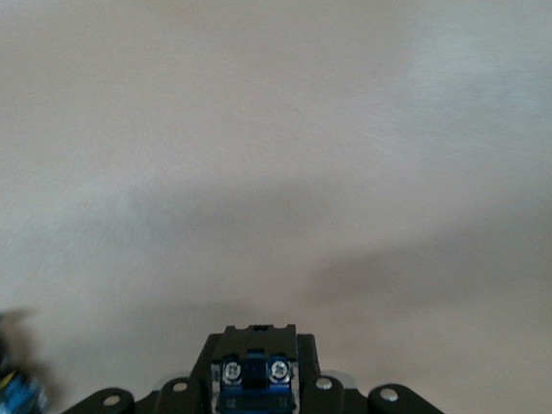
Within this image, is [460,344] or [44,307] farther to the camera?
[44,307]

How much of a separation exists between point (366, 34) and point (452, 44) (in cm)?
4.5

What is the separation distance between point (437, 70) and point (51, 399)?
31.7cm

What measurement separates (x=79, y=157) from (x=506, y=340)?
27.3 centimetres

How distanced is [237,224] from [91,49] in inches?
5.22

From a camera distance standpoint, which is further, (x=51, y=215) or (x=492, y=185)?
(x=51, y=215)

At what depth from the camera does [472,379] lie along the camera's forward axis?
0.692ft

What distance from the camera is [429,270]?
8.18 inches

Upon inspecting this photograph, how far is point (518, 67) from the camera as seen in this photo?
0.191 m

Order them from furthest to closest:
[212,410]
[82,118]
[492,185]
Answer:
[82,118] → [492,185] → [212,410]

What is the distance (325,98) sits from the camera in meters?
0.206

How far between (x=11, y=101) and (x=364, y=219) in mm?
224

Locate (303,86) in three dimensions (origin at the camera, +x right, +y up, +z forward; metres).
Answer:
(0.015, 0.066, 0.207)

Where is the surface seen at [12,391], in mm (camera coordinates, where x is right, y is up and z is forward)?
(-171, -119, 241)

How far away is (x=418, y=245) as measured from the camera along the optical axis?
0.207m

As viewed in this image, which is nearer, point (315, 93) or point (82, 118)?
point (315, 93)

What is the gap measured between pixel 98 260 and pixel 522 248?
0.817ft

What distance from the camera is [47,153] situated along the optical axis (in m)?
0.232

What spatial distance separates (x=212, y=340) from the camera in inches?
5.92

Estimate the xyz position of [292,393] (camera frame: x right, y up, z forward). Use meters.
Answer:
(0.005, -0.057, 0.112)

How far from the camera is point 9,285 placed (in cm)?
24.6

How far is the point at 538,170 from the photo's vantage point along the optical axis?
0.194 meters

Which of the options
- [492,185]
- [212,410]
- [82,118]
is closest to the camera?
[212,410]
